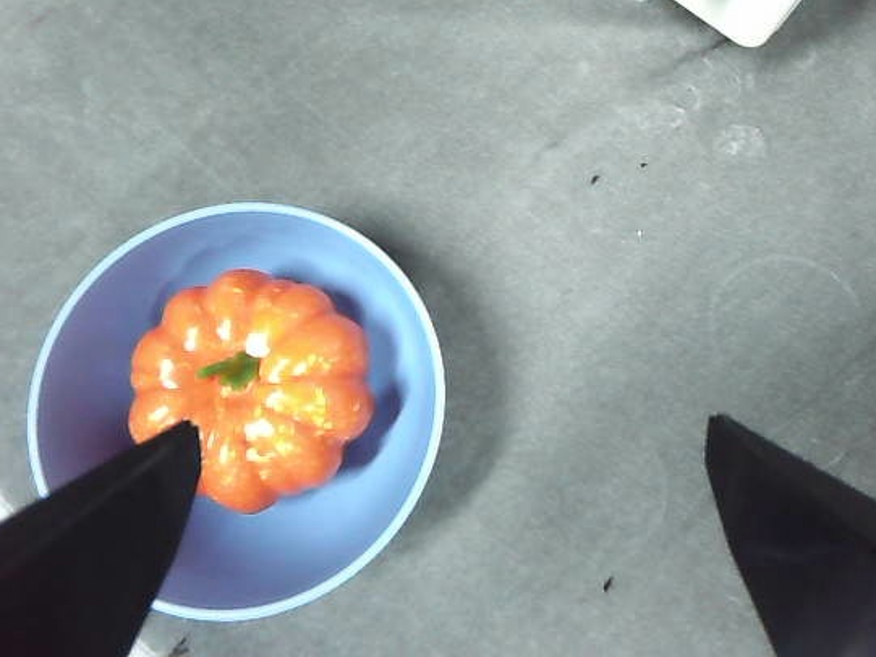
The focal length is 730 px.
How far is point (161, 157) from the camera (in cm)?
32.0
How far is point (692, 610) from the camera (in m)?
0.28
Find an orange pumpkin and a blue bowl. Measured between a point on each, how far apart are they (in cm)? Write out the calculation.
Orange pumpkin: pixel (251, 356), depth ≈ 24.1 cm
Blue bowl: pixel (243, 567), depth ≈ 25.1 cm
Difference in the image plane ≈ 7.3 cm
Depth difference = 25.1 − 24.1 = 1.0 cm
Total distance = √(difference in the image plane² + depth difference²) = √(7.3² + 1.0²) = 7.4 cm
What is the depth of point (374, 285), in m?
0.28
